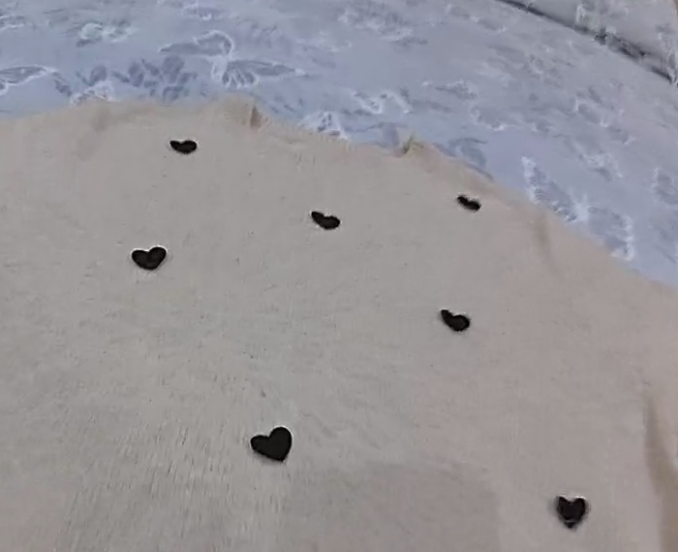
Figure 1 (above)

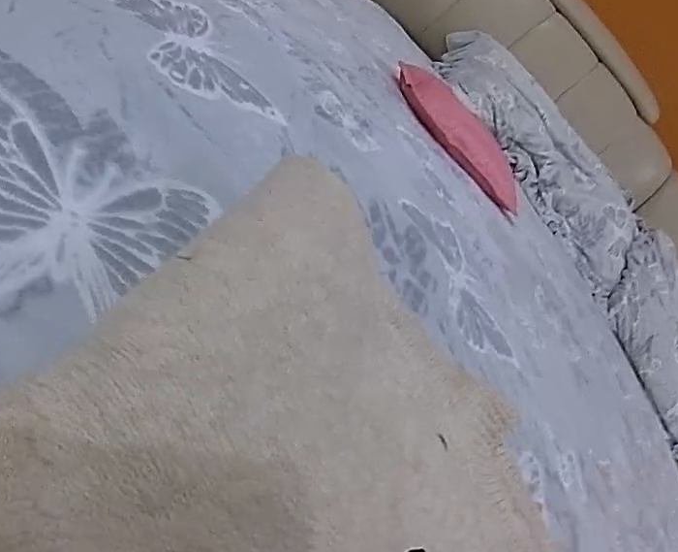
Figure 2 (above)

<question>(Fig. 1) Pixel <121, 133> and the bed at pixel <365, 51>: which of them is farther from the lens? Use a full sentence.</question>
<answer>Comparing how far pixel <121, 133> and the bed at pixel <365, 51> are from the camera, the farther is the bed at pixel <365, 51>.</answer>
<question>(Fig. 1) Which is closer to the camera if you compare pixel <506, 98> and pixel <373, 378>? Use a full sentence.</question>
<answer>Comparing pixel <506, 98> with pixel <373, 378>, the nearer to the camera is pixel <373, 378>.</answer>
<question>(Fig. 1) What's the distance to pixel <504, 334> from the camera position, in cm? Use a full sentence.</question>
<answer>Pixel <504, 334> sits 36.4 centimetres from the camera.</answer>
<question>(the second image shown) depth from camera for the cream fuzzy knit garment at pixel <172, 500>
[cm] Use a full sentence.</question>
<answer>The range from the camera to the cream fuzzy knit garment at pixel <172, 500> is 12.5 centimetres.</answer>
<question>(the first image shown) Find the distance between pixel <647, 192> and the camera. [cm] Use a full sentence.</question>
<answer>Pixel <647, 192> is at a depth of 65.9 centimetres.</answer>
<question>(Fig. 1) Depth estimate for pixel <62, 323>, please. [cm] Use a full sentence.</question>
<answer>The camera is separated from pixel <62, 323> by 28.7 centimetres.</answer>
